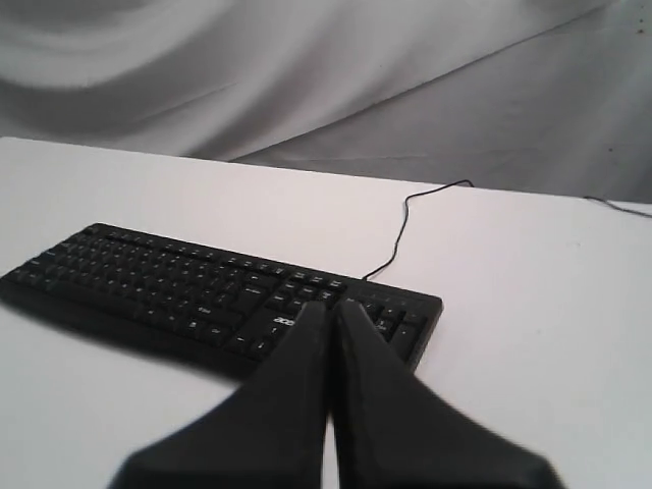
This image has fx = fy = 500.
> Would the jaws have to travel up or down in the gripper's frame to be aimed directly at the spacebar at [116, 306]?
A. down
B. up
A
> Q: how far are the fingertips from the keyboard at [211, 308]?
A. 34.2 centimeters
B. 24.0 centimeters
A
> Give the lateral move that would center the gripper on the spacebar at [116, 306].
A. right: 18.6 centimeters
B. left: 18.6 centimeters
B
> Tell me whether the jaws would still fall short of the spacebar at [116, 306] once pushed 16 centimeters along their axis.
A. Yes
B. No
A
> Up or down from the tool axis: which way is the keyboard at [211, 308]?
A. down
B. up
A
